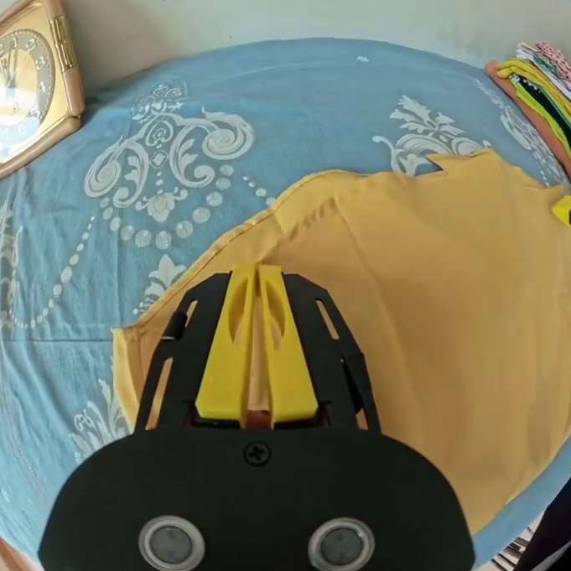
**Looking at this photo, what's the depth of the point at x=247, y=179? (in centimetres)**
36.1

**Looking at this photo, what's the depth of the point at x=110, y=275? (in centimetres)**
31.2

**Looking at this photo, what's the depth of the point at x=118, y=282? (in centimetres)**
30.9

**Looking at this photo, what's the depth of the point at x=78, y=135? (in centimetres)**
42.2

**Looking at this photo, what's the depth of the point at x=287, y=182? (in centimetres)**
36.0

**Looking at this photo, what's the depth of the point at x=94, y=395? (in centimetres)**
25.7

